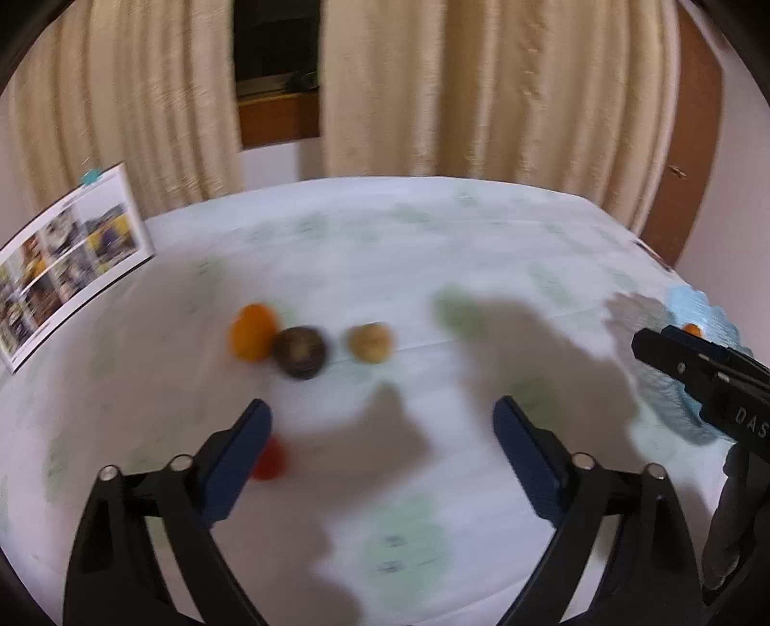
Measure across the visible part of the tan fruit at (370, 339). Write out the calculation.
True span ≈ 2.7 cm
Edge pixels: (370, 323), (370, 364)
Span in pixels = 364 - 323 = 41 px
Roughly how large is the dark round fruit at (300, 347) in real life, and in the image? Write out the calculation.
True span ≈ 3.6 cm
Edge pixels: (300, 326), (300, 380)
Span in pixels = 380 - 326 = 54 px
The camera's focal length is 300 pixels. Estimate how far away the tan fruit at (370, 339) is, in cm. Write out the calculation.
Depth = focal length * true span / span in pixels = 300 * 2.7 / 41 = 19.8 cm
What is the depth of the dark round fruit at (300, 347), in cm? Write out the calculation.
Depth = focal length * true span / span in pixels = 300 * 3.6 / 54 = 20.0 cm
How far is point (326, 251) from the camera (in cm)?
30.5
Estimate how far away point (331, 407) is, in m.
0.18
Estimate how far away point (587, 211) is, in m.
0.48
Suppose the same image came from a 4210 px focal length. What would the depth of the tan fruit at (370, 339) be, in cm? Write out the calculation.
Depth = focal length * true span / span in pixels = 4210 * 2.7 / 41 = 277.2 cm
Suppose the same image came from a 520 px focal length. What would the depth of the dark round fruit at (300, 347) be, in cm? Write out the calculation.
Depth = focal length * true span / span in pixels = 520 * 3.6 / 54 = 34.7 cm
